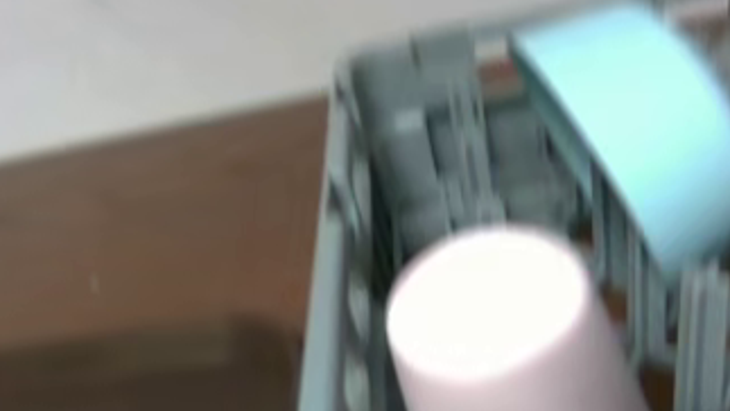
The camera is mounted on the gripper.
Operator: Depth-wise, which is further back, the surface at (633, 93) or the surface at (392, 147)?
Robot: The surface at (392, 147).
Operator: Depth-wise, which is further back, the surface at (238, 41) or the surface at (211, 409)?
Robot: The surface at (238, 41).
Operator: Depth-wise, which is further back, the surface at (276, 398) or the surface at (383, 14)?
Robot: The surface at (383, 14).
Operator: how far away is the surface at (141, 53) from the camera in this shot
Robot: 59.7 centimeters.
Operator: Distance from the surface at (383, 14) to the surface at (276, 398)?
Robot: 34.8 centimeters.
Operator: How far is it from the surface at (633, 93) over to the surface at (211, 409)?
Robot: 22.4 centimeters.
